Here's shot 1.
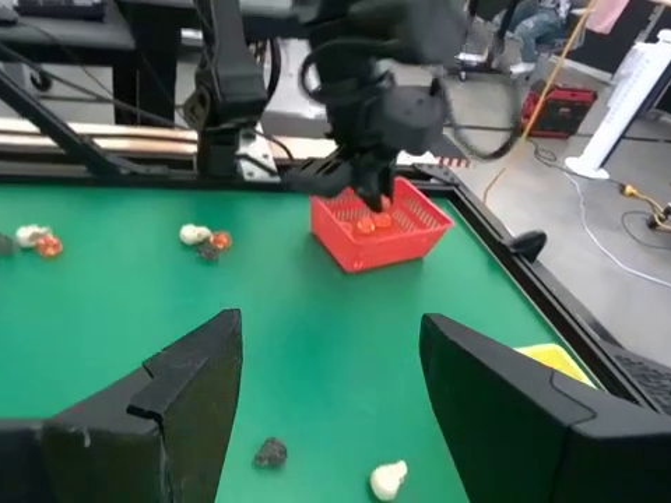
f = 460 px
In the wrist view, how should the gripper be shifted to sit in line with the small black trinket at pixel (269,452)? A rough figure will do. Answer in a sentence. I'd say 1 inch left and 8 inches down.
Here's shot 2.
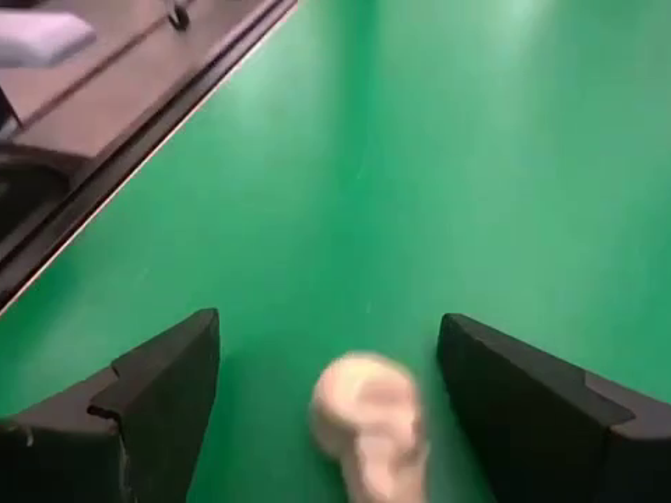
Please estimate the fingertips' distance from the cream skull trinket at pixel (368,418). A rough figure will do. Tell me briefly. Around 1 inch, I'd say.
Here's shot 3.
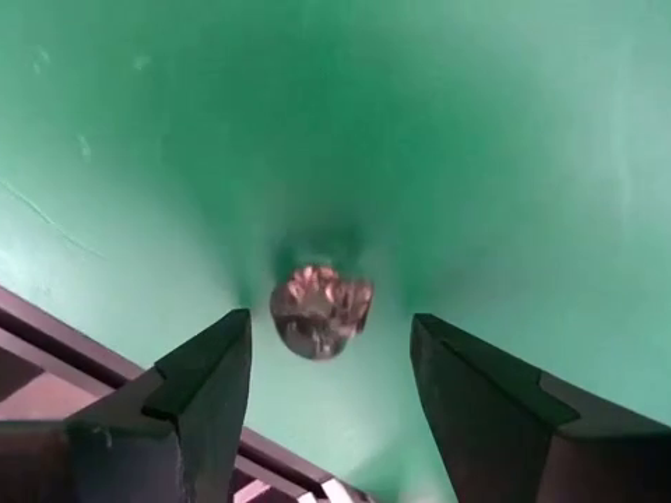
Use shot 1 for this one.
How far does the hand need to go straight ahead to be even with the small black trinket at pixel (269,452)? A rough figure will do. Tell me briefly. Looks like 7 inches.
